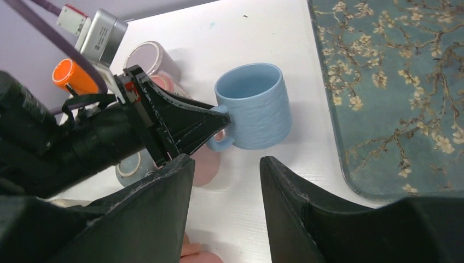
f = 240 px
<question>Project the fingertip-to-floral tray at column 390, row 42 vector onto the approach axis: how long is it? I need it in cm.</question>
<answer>About 28.9 centimeters.</answer>
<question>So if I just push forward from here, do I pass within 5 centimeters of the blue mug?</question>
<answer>no</answer>
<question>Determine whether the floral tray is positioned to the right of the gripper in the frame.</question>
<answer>yes</answer>
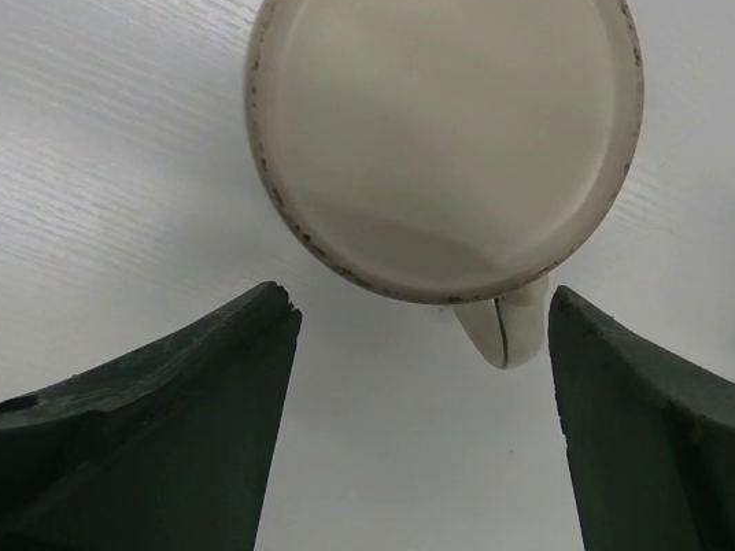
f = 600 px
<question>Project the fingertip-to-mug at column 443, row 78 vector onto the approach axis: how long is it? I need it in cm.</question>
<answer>About 3.7 centimeters.</answer>
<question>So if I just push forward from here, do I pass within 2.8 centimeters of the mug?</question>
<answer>no</answer>
